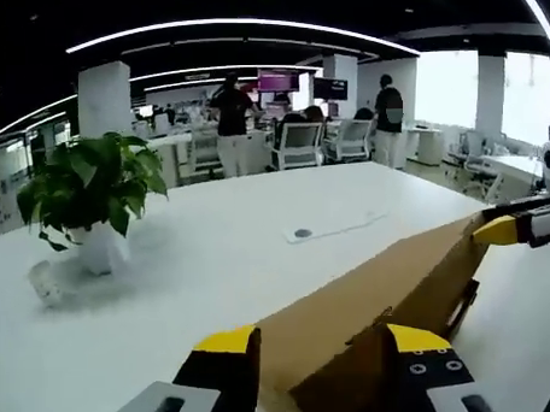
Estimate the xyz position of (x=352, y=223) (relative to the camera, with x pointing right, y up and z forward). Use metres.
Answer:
(0.200, -0.045, 0.637)

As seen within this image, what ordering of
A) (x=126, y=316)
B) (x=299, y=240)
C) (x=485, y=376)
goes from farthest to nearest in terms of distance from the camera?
(x=299, y=240), (x=126, y=316), (x=485, y=376)

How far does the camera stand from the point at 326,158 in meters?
3.290

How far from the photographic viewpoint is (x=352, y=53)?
5.807 m

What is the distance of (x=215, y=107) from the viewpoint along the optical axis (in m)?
2.725

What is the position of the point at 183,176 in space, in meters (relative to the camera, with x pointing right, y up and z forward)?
(-1.255, 0.403, 3.320)

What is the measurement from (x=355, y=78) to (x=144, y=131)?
5.435 meters

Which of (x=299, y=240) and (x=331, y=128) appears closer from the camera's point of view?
(x=299, y=240)

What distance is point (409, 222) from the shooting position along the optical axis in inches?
24.35

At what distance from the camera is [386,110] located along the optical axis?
3.228 m

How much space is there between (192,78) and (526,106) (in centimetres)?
742.4

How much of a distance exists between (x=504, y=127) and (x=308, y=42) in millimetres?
4565

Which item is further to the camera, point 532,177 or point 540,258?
point 532,177

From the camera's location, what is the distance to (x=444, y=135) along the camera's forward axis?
413.3 cm

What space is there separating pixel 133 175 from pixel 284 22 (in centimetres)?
430.7

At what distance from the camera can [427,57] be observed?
4353mm

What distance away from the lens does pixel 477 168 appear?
2.824m

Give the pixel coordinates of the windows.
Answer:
(458, 81)
